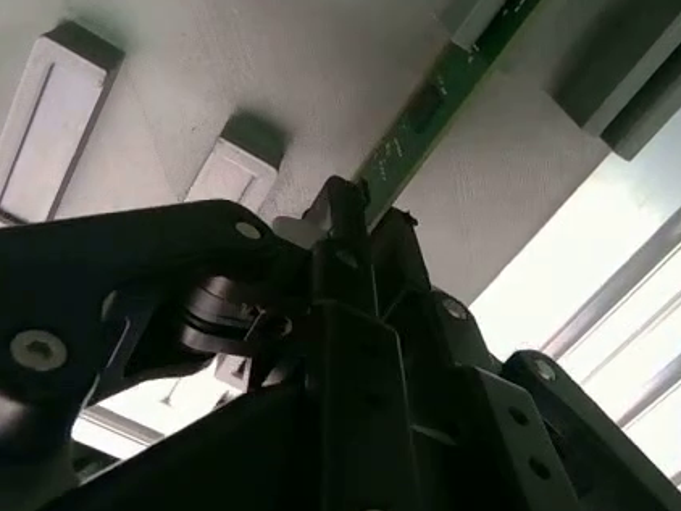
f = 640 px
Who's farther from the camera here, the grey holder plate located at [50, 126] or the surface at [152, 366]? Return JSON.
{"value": "grey holder plate located at [50, 126]"}
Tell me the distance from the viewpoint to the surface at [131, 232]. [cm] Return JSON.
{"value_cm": 9.9}
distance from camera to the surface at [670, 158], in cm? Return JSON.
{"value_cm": 17.9}
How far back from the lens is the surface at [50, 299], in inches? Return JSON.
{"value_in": 3.1}
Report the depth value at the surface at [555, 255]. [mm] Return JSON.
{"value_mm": 195}
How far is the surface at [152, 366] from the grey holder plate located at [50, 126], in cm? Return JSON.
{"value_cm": 8.6}
